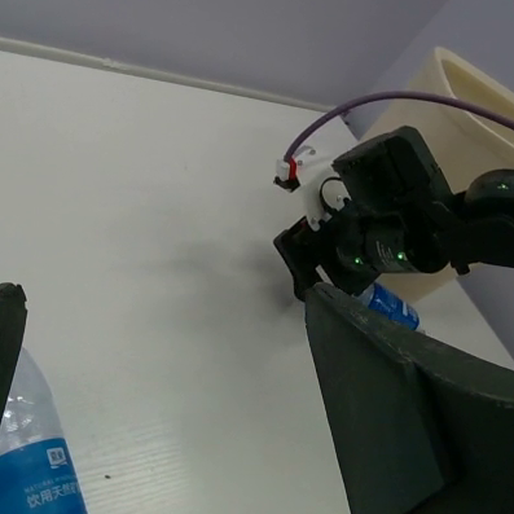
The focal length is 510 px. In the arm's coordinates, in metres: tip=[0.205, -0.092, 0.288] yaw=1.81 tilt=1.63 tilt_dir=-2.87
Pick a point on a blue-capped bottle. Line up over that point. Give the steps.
Blue-capped bottle: at (33, 497)
Going straight down, the gripper lands at: (8, 499)
Error right in the picture: about 0.014 m
Error up in the picture: about 0.001 m
Picture right, in the arm's axes = (cos(yaw), sin(yaw)) = (cos(1.81), sin(1.81)) = (-0.237, 0.972)
Picture up, in the arm's axes = (-sin(yaw), cos(yaw)) = (-0.972, -0.237)
Move = error right * picture right + error up * picture up = 0.014 * (-0.237, 0.972) + 0.001 * (-0.972, -0.237) = (-0.004, 0.013) m
Goal = tip + move = (0.205, -0.092) + (-0.004, 0.013) = (0.201, -0.079) m
Length of the move = sqrt((-0.004)^2 + 0.013^2) = 0.014 m
Lined up to begin with (within 0.02 m)? 0.014 < 0.02, so yes
